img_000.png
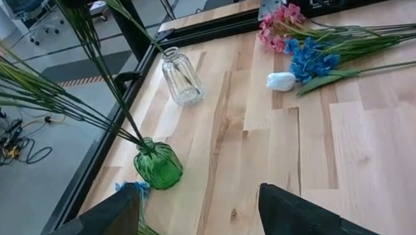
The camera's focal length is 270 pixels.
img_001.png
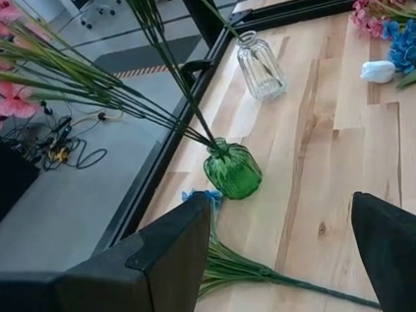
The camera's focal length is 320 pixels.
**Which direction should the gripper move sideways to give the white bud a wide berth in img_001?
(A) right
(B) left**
B

